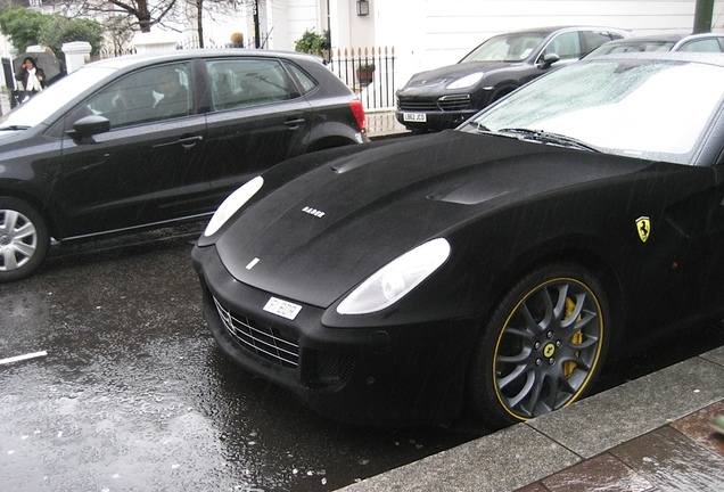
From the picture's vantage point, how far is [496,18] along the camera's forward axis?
62.6 feet

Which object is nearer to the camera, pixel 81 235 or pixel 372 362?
pixel 372 362

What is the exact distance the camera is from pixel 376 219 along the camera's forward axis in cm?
340

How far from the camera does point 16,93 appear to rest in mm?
16391

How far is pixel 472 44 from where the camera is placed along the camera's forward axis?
61.1 ft

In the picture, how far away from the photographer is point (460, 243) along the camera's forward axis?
3.06 m

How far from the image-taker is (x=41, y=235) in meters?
5.84

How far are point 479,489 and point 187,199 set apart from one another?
4302 millimetres

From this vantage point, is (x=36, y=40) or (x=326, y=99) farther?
(x=36, y=40)

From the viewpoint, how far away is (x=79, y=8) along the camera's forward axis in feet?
77.7

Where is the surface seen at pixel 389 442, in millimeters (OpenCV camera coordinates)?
(121, 850, 3324)

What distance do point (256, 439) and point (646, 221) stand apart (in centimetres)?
199

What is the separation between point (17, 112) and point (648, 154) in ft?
16.6

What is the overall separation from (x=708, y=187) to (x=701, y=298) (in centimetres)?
55

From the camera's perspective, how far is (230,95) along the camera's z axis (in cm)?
668

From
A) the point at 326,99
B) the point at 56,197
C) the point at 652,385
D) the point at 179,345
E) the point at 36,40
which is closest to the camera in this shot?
the point at 652,385

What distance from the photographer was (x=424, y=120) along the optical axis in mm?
11508

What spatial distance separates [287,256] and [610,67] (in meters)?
2.44

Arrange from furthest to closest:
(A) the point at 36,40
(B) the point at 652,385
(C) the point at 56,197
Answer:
(A) the point at 36,40, (C) the point at 56,197, (B) the point at 652,385

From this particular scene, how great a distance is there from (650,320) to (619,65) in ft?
5.64

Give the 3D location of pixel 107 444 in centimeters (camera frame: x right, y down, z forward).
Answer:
(-110, 86, 333)

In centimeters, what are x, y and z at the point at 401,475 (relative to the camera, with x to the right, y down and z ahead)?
(14, 83, 276)

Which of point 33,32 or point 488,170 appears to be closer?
point 488,170
